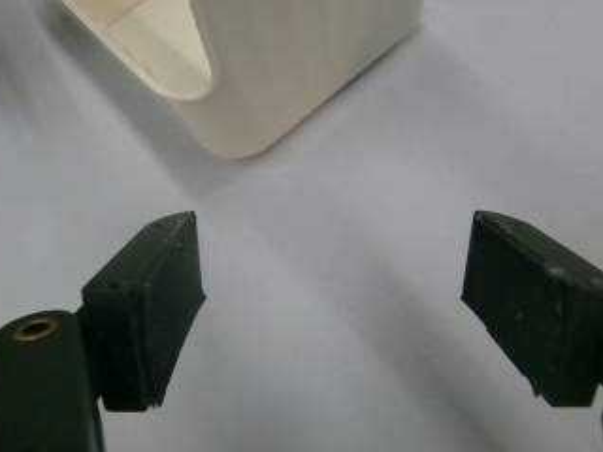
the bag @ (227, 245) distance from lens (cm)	not found
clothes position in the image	not in frame
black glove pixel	black glove not visible
